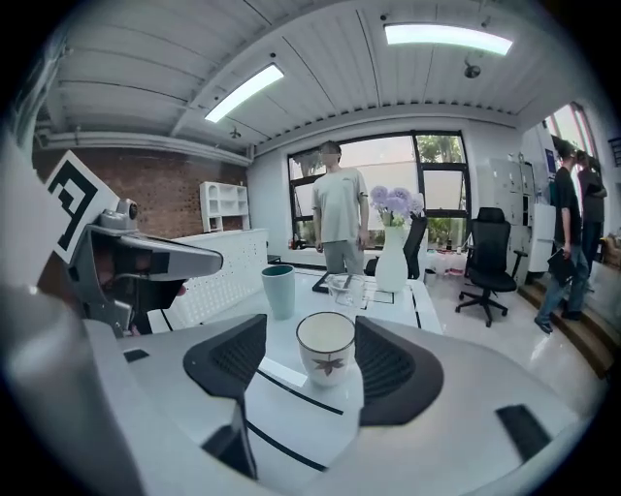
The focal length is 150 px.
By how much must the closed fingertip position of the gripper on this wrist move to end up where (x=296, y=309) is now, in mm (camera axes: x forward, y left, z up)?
(271, 31, -121)

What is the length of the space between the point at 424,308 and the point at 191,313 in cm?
58.2

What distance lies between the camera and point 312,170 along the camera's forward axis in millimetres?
2939

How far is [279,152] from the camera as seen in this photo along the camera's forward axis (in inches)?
112.30

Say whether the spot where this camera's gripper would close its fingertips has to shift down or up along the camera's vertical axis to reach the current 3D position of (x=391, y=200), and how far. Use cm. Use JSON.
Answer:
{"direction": "up", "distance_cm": 16.8}

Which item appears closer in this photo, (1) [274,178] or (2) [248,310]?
(2) [248,310]

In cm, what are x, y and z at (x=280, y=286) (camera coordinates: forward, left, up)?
(31.0, 6.4, -8.9)

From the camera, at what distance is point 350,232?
115.6 cm

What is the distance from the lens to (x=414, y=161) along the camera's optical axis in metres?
2.031

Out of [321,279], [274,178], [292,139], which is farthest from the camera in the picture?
[274,178]

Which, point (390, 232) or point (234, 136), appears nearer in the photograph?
point (390, 232)

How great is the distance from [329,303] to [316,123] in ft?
10.111

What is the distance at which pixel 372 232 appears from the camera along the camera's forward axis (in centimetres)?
275.2

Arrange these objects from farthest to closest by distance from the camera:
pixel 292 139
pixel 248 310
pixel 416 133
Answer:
1. pixel 292 139
2. pixel 416 133
3. pixel 248 310

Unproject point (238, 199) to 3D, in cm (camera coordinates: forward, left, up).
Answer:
(295.8, 158.9, 102.6)

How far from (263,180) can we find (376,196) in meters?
3.370

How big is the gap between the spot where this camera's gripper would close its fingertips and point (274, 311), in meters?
0.266

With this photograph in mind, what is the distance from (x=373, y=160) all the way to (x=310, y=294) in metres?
2.846

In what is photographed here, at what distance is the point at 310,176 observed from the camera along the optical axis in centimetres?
296.0

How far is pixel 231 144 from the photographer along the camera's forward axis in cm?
266.4

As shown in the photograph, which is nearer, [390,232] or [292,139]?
[390,232]

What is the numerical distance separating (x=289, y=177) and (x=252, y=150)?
1119mm

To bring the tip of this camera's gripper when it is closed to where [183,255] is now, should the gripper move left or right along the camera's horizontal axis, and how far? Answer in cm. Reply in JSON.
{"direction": "left", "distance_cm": 10.5}

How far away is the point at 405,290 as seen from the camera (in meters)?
0.408

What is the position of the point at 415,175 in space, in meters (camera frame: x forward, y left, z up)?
(2.086, -1.832, 1.217)

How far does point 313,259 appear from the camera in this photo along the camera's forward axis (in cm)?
296.9

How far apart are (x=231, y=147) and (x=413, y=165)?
381.4 centimetres
